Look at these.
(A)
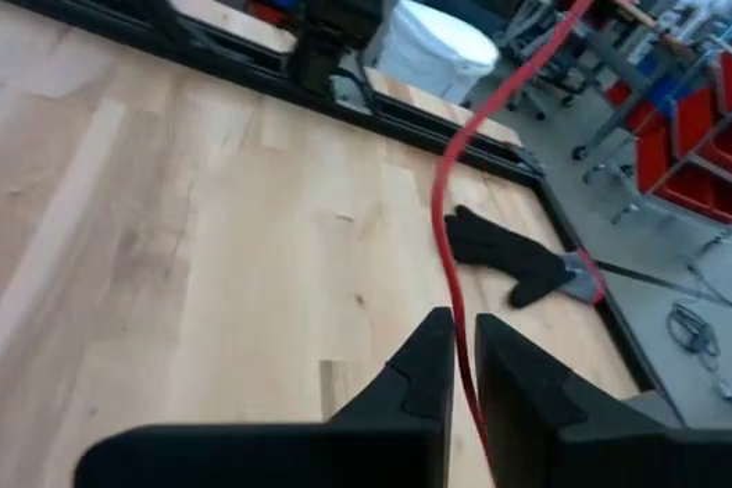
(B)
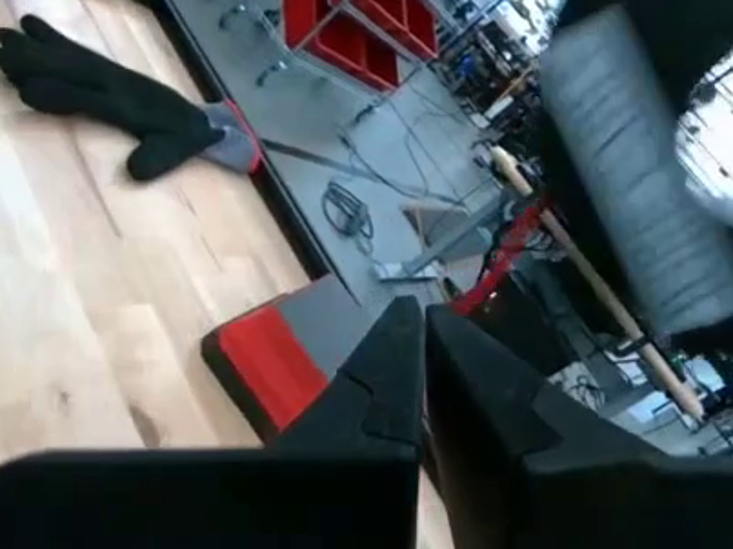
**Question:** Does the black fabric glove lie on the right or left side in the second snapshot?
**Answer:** Left.

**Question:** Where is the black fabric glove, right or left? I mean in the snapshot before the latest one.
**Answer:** Right.

